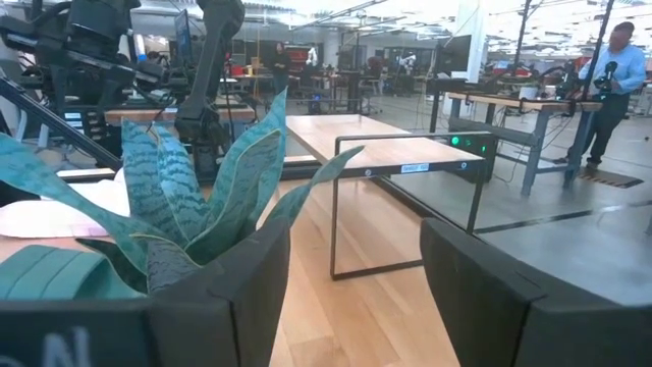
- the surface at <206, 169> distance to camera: 0.73 metres
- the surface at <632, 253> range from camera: 2.21 metres
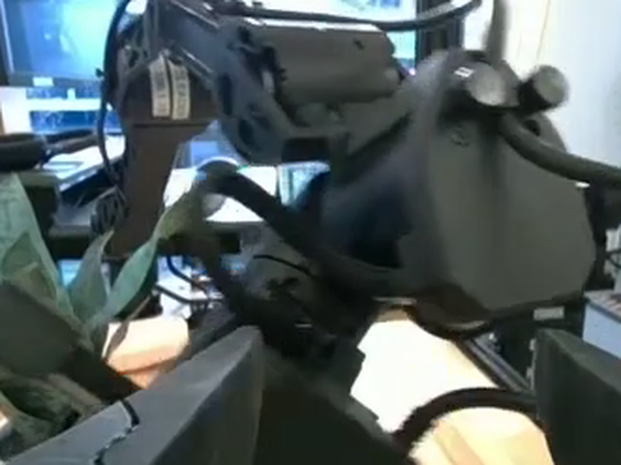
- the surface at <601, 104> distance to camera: 3.51 metres
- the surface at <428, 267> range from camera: 0.18 metres
